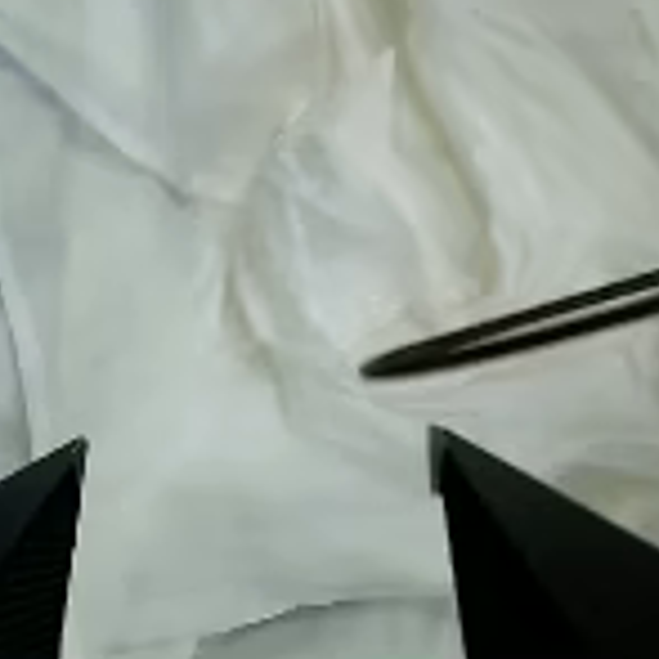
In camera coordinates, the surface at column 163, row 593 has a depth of 37.3 cm.
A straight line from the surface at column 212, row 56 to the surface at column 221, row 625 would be 20.1 cm long.
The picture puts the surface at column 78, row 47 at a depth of 35.7 cm.
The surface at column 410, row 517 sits 38.7 cm from the camera.
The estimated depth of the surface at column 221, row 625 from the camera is 38.0 cm.
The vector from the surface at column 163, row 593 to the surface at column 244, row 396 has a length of 7.5 cm.
